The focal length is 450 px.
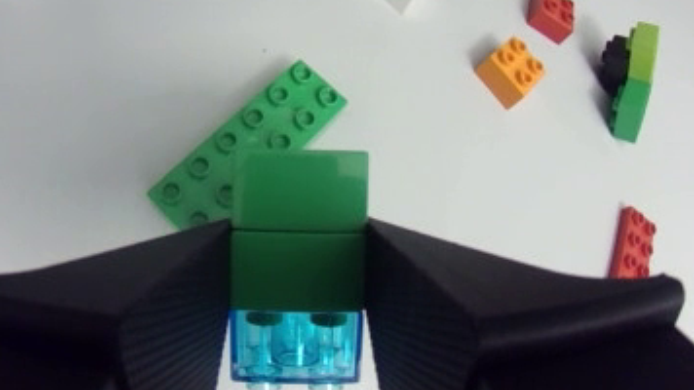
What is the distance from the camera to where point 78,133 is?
17.8 centimetres

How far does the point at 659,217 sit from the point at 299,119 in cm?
28.0

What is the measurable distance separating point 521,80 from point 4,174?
0.906 ft

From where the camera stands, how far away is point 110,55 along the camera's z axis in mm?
192

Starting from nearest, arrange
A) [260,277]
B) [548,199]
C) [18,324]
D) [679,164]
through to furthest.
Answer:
[18,324], [260,277], [548,199], [679,164]

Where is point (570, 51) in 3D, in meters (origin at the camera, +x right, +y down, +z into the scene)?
(0.172, -0.100, 0.293)

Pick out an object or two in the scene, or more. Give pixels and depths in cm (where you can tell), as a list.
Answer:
- dark green brick (299, 197): 10.0 cm
- long green brick (248, 139)

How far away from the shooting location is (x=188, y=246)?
0.246 feet

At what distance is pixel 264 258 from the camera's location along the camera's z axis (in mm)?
99

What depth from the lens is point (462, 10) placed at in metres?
0.27

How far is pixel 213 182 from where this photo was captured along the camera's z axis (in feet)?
0.57

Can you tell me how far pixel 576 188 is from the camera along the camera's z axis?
0.26m

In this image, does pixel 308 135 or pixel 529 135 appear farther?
pixel 529 135

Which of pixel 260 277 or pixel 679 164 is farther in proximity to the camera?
pixel 679 164

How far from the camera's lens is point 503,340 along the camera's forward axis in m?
0.04

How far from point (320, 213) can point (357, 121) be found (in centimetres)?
13.0

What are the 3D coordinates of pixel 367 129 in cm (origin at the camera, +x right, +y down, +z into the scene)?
(1.0, -3.3, 22.3)

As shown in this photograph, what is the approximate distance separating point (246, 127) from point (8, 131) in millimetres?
120
